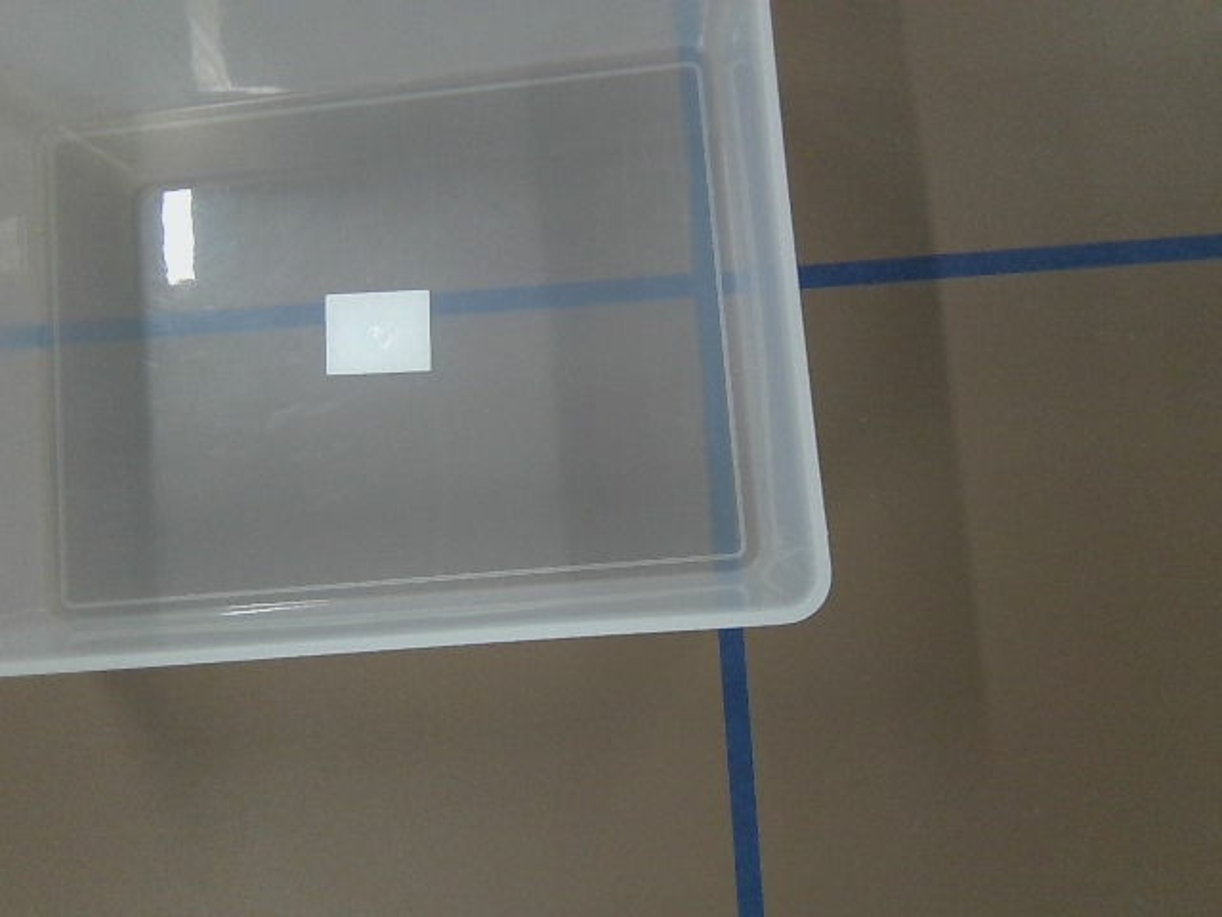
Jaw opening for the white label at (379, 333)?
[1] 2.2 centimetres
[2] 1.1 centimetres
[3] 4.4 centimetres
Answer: 3
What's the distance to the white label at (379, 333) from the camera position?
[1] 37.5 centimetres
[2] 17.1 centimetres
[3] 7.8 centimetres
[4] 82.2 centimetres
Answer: 1
